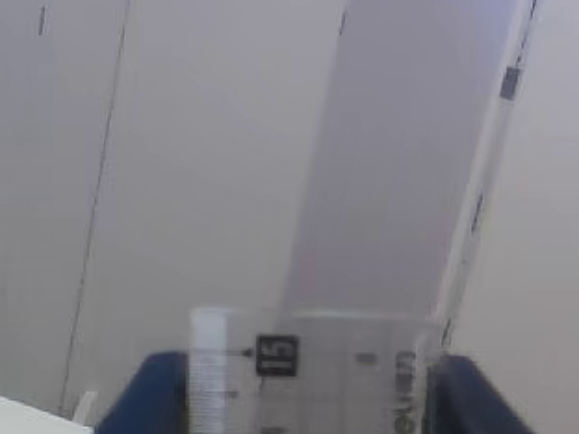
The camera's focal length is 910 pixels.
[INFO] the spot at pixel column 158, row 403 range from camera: 10 centimetres
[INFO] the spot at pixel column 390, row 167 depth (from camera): 148 centimetres
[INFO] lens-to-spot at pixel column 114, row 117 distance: 168 centimetres
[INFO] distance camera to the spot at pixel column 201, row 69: 163 centimetres
